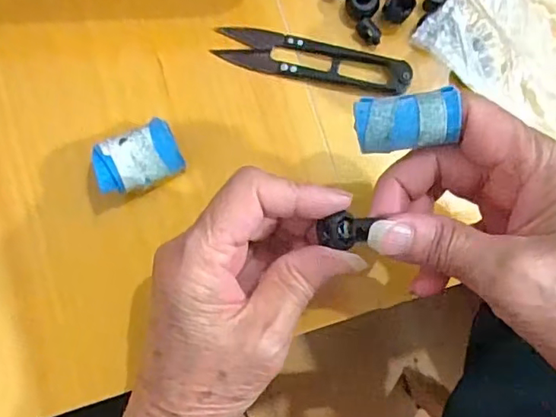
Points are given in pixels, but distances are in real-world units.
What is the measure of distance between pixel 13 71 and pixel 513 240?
0.840 ft

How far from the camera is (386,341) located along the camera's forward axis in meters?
0.75

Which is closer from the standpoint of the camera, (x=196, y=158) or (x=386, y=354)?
(x=196, y=158)

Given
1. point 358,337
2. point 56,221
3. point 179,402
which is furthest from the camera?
point 358,337

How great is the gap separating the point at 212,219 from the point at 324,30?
0.14 metres

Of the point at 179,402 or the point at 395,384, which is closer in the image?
the point at 179,402

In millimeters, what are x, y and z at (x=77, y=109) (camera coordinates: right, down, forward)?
(-102, -50, 291)

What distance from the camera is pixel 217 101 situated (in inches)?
11.49

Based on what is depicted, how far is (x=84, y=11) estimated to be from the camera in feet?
0.98

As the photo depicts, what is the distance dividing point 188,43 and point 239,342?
16.5cm

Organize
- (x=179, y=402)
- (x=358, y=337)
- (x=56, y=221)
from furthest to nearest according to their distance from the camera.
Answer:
1. (x=358, y=337)
2. (x=56, y=221)
3. (x=179, y=402)

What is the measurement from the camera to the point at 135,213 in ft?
0.93

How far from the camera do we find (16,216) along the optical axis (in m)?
0.28

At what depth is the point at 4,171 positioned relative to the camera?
0.28 metres

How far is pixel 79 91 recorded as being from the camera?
0.29 metres

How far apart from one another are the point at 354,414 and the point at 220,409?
0.58 meters

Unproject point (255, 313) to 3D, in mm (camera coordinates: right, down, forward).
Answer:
(-9, 41, 220)

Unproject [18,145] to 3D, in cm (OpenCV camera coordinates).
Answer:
(-13.0, -3.1, 28.8)

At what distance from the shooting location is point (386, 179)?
0.736 feet

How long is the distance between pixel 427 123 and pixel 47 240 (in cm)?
18.9

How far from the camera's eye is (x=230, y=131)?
289 mm

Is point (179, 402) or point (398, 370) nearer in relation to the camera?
point (179, 402)
